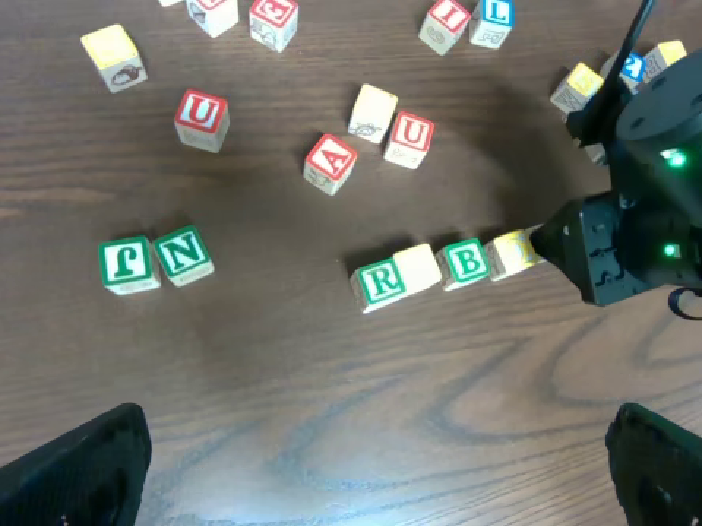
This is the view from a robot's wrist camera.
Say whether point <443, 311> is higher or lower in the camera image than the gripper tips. Higher
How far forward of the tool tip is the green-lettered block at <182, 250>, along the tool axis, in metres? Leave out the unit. 0.217
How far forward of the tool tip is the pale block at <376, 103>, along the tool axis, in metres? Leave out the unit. 0.323
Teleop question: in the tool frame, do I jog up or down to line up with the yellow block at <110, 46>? up
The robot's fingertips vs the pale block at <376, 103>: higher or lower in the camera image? Lower
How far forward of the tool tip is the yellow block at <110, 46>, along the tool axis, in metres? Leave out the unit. 0.305
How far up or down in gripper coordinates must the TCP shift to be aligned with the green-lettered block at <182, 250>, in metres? 0.060 down
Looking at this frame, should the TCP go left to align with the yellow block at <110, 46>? Yes
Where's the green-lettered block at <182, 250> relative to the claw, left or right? left
